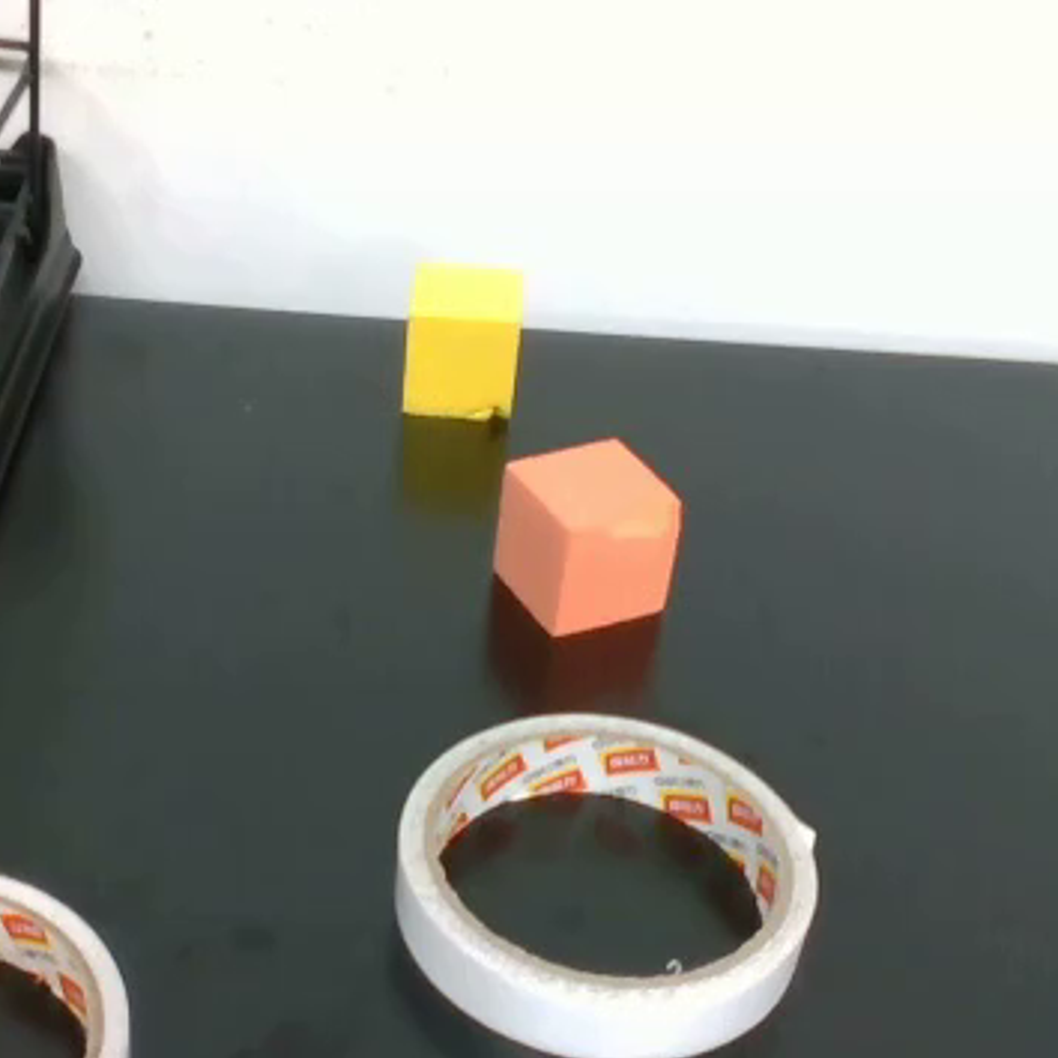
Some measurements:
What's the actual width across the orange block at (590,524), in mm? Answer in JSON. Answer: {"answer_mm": 53}
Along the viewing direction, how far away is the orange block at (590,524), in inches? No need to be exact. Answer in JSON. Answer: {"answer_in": 19}
